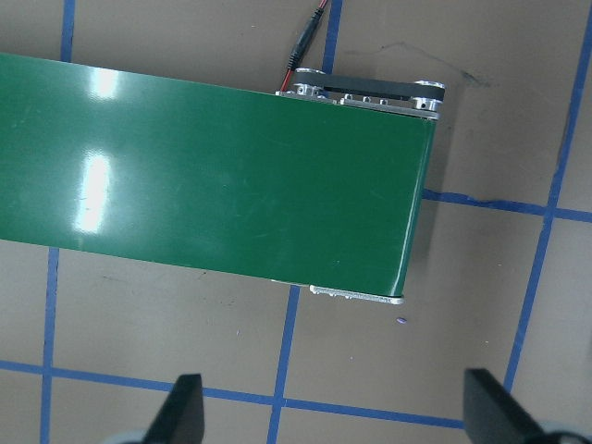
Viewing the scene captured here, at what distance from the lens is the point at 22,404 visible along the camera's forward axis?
455 mm

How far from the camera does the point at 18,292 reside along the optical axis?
1.424 ft

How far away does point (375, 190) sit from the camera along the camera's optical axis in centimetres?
34.6

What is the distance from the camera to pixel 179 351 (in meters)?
0.445

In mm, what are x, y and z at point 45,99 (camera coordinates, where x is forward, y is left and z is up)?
(337, 201, 96)

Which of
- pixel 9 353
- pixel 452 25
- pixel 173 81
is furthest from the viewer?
pixel 9 353

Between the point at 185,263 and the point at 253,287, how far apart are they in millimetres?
98

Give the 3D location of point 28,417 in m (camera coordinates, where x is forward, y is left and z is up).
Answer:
(0.458, 0.293, -0.212)

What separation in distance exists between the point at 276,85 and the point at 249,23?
0.196 ft

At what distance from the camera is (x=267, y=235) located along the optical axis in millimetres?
352

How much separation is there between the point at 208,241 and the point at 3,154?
0.586 ft

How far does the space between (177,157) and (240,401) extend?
0.884ft

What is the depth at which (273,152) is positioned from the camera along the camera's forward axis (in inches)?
13.48

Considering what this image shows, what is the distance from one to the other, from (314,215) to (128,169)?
6.12 inches

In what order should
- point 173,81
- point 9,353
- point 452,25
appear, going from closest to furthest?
point 173,81
point 452,25
point 9,353

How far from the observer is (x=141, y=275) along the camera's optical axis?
431 mm

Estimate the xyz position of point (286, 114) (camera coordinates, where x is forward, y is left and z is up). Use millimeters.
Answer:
(337, 11, 84)

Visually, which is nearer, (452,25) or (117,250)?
(117,250)

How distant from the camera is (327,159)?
0.343 m

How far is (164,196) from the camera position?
0.349 m

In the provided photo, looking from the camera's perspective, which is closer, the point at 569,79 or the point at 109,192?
the point at 109,192

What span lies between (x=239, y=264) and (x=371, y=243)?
11.1cm

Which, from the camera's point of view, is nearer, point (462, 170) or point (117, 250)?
point (117, 250)
